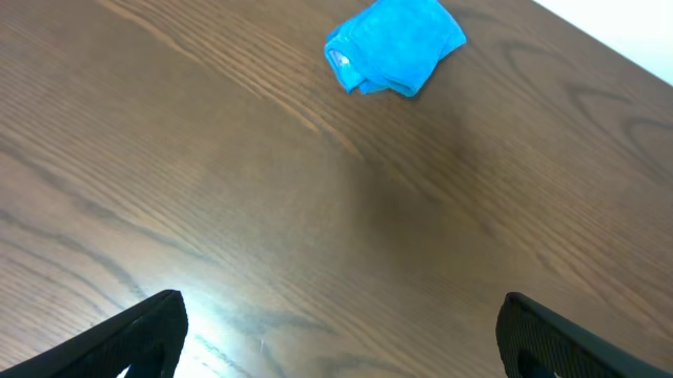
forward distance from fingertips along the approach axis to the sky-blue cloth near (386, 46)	13.7in
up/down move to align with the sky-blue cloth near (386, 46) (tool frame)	1.9in up
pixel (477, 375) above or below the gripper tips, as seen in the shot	below
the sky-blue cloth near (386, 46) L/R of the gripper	right
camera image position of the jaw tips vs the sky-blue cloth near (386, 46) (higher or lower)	lower
